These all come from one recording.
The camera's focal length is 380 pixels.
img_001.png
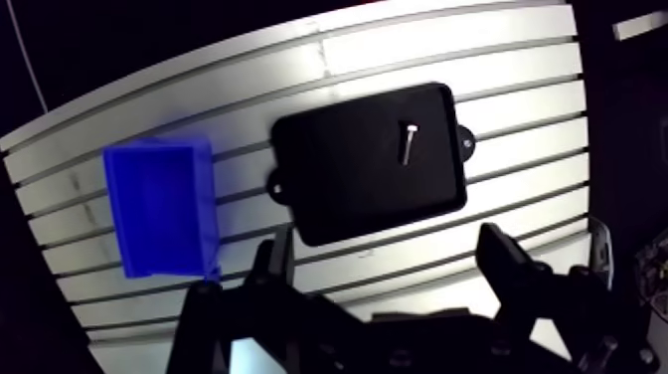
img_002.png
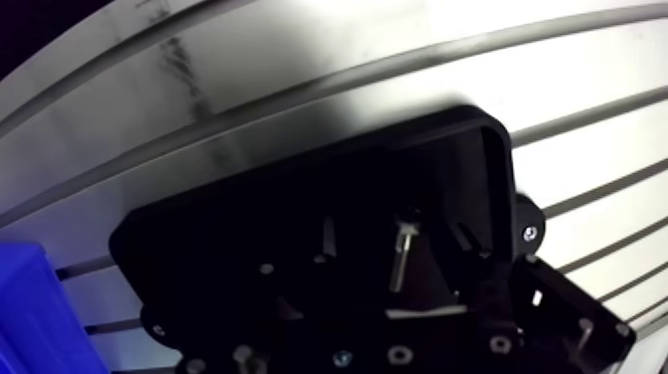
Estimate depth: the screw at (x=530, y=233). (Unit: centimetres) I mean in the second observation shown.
roughly 18.0 centimeters
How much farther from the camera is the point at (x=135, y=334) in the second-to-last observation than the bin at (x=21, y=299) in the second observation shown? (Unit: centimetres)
33.7 centimeters
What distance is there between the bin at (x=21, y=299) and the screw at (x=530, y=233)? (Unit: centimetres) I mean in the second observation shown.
roughly 29.0 centimeters
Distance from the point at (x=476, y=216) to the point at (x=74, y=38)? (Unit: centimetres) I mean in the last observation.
roughly 21.8 centimeters
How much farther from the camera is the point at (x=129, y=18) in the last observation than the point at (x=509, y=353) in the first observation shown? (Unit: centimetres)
6.7 centimeters
